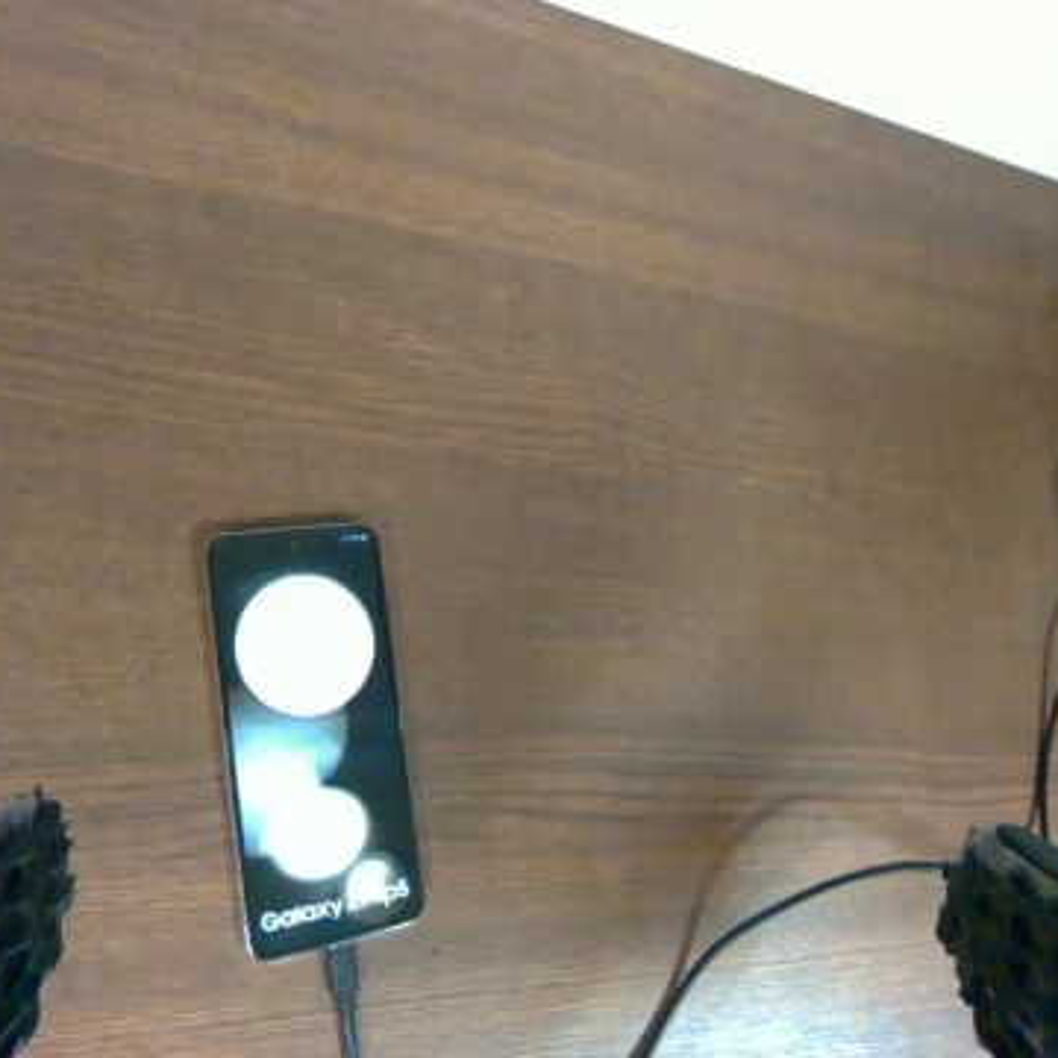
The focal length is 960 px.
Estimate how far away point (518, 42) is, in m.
0.49
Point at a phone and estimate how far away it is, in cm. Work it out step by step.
Pixel: (327, 847)
Edge pixels: (291, 527), (337, 942)
Size in the image = sqrt((337 - 291)**2 + (942 - 527)**2) = 418 px
Real size ~ 16.6 cm
Depth = focal length * real size / size in the image = 960 * 16.6 / 418 = 38.1 cm
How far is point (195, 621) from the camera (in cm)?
37.8
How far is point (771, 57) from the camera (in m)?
0.55
